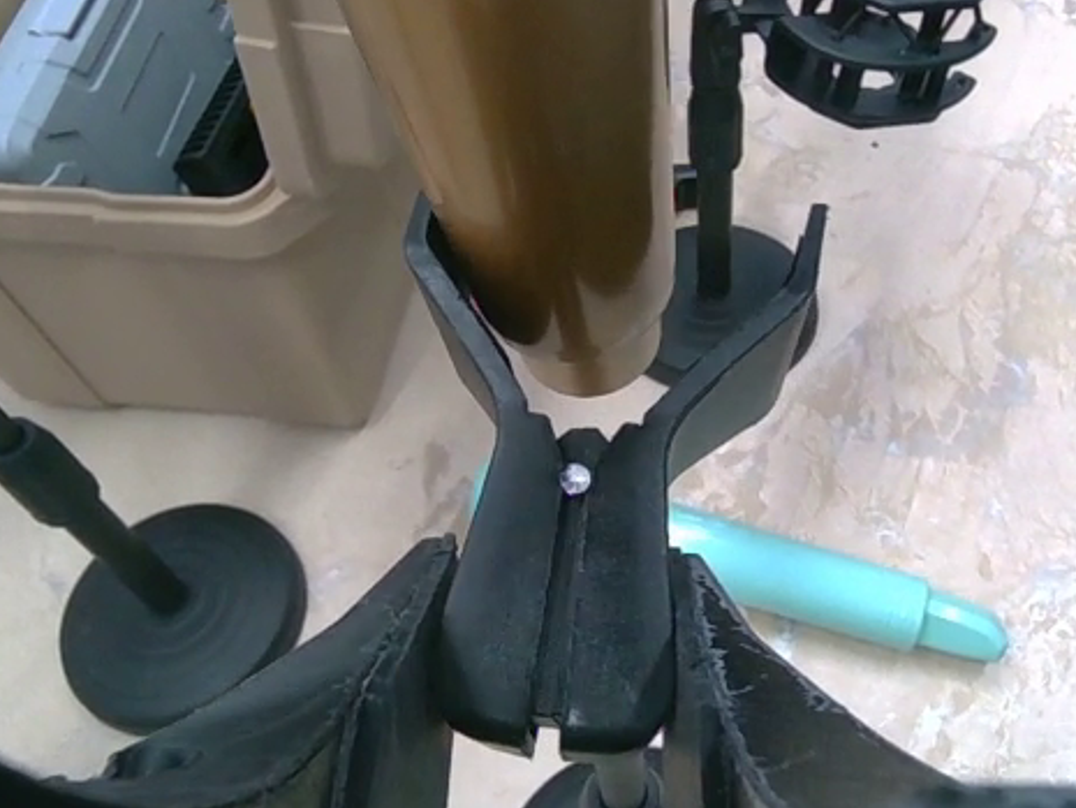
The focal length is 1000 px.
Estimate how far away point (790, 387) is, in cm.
51.0
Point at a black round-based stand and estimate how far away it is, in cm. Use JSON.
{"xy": [151, 660], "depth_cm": 43.2}
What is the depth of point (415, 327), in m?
0.551
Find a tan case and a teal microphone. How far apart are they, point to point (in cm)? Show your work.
Tan case: at (151, 302), depth ≈ 42.7 cm
Teal microphone: at (790, 579), depth ≈ 41.9 cm
Gap in the image plane ≈ 29.8 cm
Depth gap = 42.7 - 41.9 = 0.8 cm
Total distance = sqrt(gap in the image plane^2 + depth gap^2) = sqrt(29.8^2 + 0.8^2) = 29.8 cm
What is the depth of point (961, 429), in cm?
49.1
